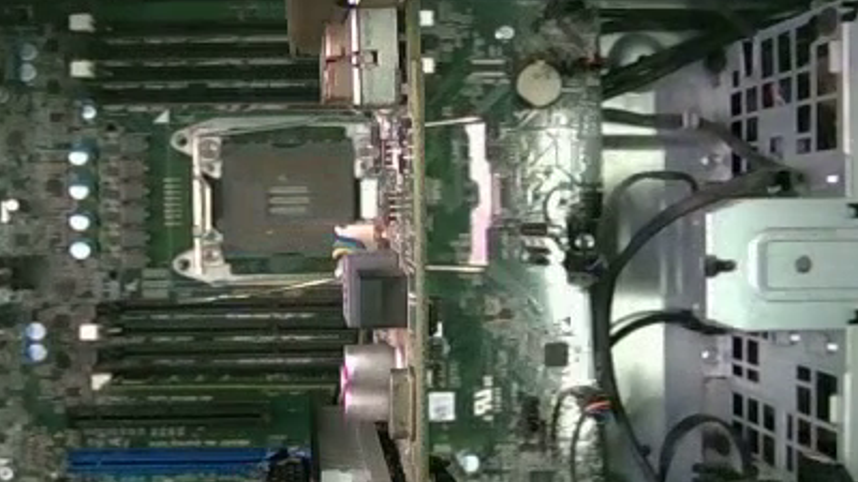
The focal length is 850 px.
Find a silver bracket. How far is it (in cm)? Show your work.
Location: (816, 262)
Opposite edges: (824, 200), (824, 328)
Span in pixels = 328 - 200 = 128 px
Actual span ≈ 4.7 cm
Distance = focal length * actual span / span in pixels = 850 * 4.7 / 128 = 31.2 cm
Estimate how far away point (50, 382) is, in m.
0.380
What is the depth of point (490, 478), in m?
0.383
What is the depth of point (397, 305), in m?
0.135
